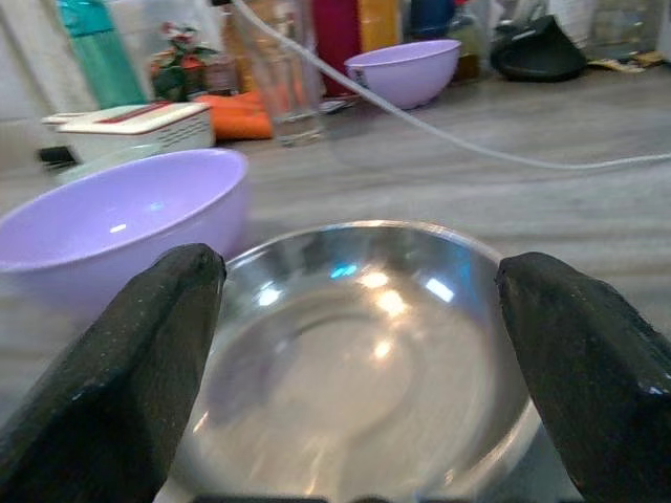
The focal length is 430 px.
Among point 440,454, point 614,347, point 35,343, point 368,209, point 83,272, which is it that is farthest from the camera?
point 368,209

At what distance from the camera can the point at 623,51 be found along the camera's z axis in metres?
0.541

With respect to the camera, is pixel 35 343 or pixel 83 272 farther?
pixel 35 343

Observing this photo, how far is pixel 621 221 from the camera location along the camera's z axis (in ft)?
0.767

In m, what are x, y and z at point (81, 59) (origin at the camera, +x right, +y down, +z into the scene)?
(-0.373, -0.277, 0.627)

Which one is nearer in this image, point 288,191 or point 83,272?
point 83,272

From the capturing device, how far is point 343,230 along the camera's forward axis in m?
0.224

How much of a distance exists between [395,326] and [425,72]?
0.385 meters

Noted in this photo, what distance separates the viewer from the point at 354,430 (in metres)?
0.152

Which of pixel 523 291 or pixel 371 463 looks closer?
pixel 523 291

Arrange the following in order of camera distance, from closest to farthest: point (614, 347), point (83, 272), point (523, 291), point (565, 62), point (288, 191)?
point (614, 347), point (523, 291), point (83, 272), point (288, 191), point (565, 62)

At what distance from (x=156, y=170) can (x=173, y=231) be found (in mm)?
123

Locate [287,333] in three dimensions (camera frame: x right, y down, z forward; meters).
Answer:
(-0.022, 0.041, 0.203)

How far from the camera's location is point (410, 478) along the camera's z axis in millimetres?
129

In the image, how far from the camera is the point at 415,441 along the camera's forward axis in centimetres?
14.1

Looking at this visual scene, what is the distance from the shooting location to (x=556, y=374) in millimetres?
76

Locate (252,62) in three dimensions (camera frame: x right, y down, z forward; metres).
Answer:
(-0.084, -0.188, 0.433)

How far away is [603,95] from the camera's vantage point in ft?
1.403

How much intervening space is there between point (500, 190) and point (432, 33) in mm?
380

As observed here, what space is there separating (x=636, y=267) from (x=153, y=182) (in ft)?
0.935

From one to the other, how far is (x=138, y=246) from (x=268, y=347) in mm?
72

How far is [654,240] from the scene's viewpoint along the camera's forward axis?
0.701ft

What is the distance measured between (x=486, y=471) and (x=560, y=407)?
40mm
